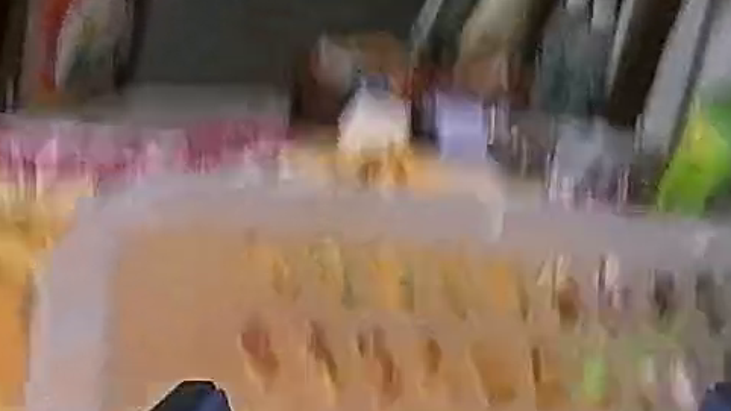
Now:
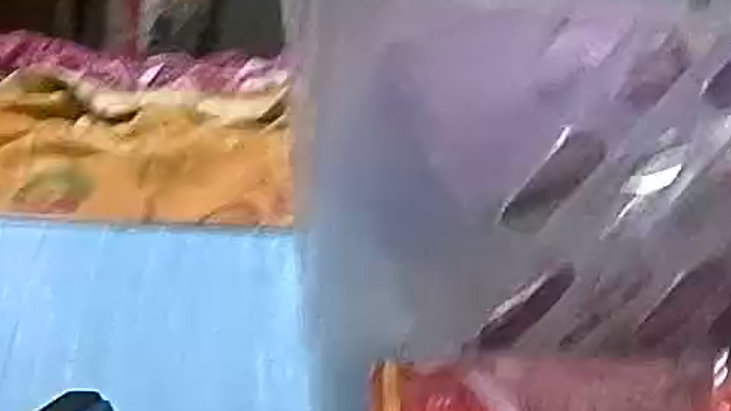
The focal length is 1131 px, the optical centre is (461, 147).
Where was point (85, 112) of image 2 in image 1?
out of view
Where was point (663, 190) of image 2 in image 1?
out of view
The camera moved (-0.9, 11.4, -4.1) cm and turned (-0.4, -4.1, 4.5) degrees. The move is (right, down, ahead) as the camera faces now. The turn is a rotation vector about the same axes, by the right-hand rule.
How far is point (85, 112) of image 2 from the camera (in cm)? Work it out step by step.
Same point in image 1: out of view, so can't triangulate
Depth by eye ≈ 105.3 cm
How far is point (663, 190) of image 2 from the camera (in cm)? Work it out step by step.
Same point in image 1: out of view, so can't triangulate
Depth by eye ≈ 20.6 cm
